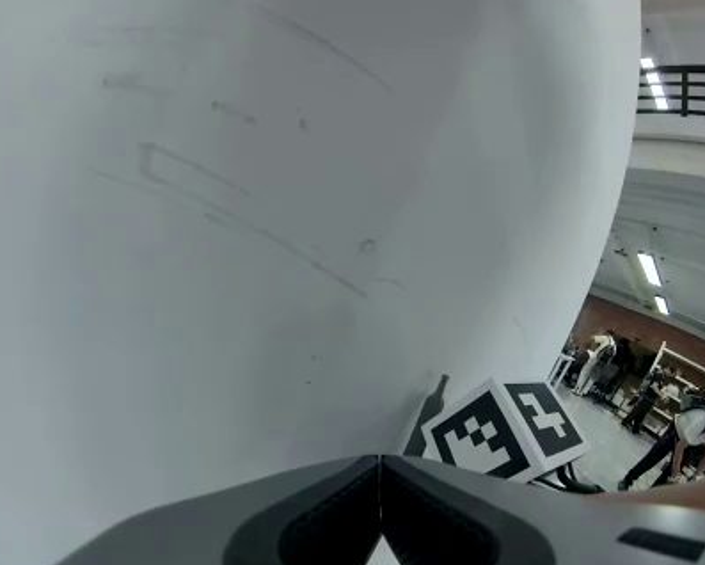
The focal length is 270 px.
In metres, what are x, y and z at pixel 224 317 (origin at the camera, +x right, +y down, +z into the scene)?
(-0.088, 0.022, 0.177)

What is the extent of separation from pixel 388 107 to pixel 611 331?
680.8 cm

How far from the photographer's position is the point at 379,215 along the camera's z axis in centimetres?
19.8

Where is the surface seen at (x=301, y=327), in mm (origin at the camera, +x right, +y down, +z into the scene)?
(-39, 33, 198)

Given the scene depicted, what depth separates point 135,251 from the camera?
5.85 inches

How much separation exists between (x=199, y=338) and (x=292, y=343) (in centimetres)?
6.6

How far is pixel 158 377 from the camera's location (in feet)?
0.552

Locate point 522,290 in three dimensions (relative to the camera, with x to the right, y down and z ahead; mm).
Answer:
(193, 4, 272)

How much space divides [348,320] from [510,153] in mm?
215

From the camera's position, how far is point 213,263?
0.168 meters

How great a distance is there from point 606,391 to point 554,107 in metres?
6.233

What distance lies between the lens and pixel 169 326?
16.5 centimetres

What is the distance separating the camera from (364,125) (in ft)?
0.587

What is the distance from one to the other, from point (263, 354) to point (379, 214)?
0.134 metres

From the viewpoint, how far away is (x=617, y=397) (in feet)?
11.401

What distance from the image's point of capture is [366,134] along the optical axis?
0.181m

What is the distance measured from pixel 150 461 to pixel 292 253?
220 mm

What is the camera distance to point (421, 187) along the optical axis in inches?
7.99
